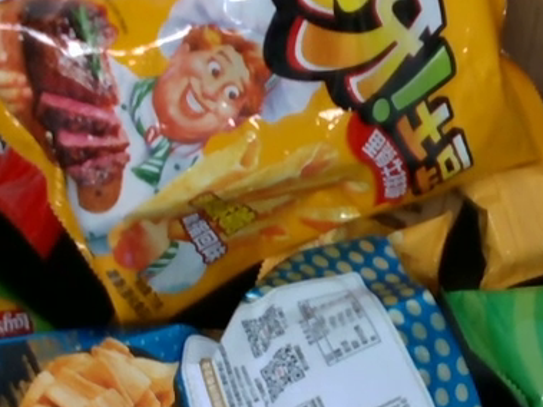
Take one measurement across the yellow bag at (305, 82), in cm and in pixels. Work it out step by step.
Physical size ≈ 20.5 cm
Opposite edges: (34, 163), (497, 26)
Size in pixels = √((497 - 34)² + (163 - 26)²) = 483 px
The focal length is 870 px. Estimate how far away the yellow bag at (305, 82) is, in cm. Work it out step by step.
Distance from the camera = focal length · physical size / size in pixels = 870 · 20.5 / 483 = 36.9 cm
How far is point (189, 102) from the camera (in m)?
0.339
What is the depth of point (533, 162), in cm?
44.1
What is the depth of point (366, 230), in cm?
42.1
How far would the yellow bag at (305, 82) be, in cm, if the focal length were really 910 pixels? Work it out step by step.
Distance from the camera = focal length · physical size / size in pixels = 910 · 20.5 / 483 = 38.6 cm
